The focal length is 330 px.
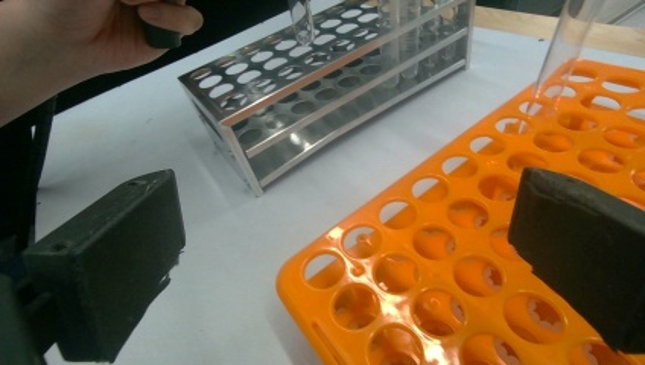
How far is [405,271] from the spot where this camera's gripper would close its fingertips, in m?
0.050

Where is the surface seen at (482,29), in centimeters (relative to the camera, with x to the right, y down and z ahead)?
(18.5, -17.5, 37.6)

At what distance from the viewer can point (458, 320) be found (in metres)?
0.125

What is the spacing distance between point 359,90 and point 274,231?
0.421 feet

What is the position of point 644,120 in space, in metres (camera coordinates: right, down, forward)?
(0.165, -0.032, 0.169)

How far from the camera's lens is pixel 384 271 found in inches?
5.59

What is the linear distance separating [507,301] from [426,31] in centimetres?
23.9

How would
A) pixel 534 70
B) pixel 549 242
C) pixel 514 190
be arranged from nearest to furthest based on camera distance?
1. pixel 549 242
2. pixel 514 190
3. pixel 534 70

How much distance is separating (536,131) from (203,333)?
8.59 inches

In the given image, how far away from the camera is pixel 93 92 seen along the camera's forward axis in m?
0.491

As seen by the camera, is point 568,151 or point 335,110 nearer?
point 568,151

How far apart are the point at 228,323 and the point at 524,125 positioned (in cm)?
20.3

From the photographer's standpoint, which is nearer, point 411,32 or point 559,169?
point 559,169

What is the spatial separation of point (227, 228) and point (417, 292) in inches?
6.15

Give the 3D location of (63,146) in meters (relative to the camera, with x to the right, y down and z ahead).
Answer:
(-0.305, -0.042, 0.387)

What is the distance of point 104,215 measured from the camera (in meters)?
0.065

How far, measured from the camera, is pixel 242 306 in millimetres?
196

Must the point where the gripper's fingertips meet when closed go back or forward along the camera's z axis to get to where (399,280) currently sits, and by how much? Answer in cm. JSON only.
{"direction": "forward", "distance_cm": 2.6}

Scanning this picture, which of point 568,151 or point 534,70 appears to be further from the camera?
point 534,70

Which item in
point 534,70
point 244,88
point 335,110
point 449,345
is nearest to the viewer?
point 449,345

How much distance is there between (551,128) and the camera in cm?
17.8

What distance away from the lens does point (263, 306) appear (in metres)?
0.194

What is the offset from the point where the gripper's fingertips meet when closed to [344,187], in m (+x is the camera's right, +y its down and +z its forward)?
(0.008, -0.002, 0.136)

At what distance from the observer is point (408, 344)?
12.0cm

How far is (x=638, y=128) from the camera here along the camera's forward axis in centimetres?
16.4

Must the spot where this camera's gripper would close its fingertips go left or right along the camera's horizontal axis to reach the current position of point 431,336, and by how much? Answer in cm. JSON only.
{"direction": "right", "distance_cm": 3.0}

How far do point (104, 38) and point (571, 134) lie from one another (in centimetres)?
29.9
